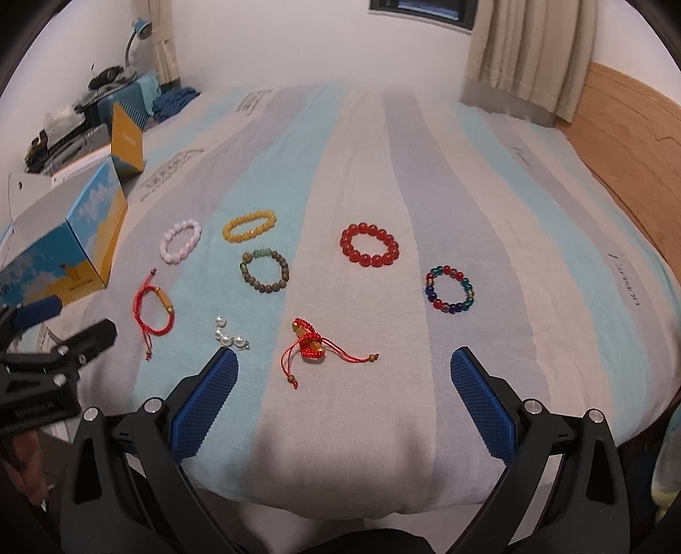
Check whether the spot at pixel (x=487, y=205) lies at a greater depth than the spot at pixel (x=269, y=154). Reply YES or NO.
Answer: NO
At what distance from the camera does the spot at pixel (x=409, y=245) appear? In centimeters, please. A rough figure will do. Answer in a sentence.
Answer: I'd say 33 centimetres.
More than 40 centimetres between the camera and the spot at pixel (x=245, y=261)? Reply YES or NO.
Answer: NO
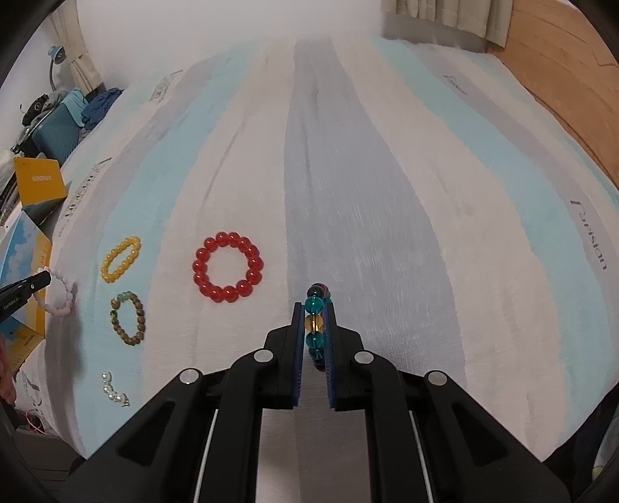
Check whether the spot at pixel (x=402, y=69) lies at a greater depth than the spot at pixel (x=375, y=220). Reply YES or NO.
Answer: YES
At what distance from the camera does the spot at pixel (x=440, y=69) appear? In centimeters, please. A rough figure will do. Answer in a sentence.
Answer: I'd say 55 centimetres.
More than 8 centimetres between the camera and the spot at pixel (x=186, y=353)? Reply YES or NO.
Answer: YES
